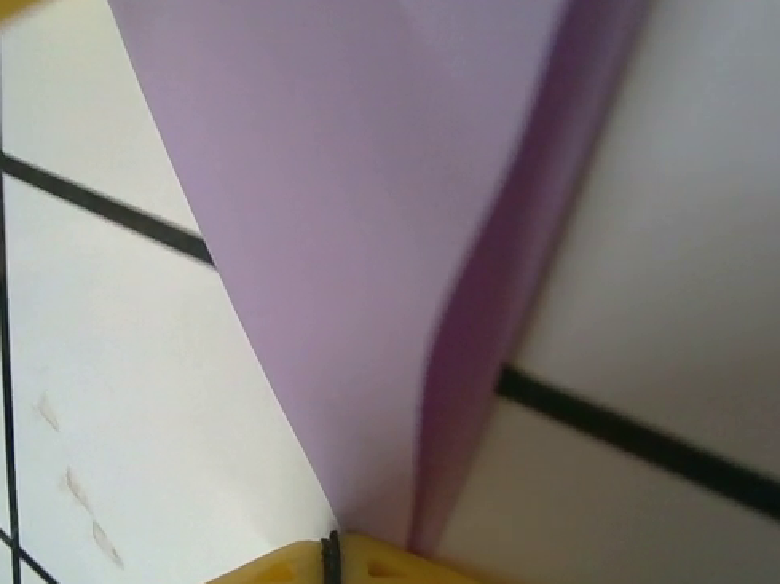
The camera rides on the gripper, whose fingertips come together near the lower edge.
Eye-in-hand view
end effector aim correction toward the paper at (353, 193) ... right: 0.2 centimetres, up: 5.5 centimetres
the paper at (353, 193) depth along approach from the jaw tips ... 0.8 centimetres
